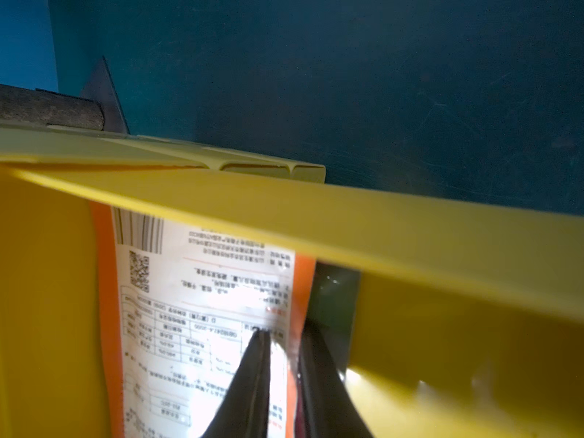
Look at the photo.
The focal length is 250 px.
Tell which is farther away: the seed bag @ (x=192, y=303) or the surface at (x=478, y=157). the surface at (x=478, y=157)
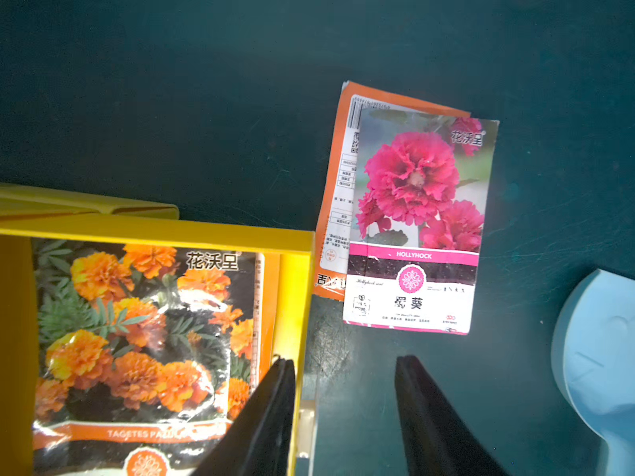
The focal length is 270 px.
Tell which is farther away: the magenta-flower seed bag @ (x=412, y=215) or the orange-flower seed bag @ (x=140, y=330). the magenta-flower seed bag
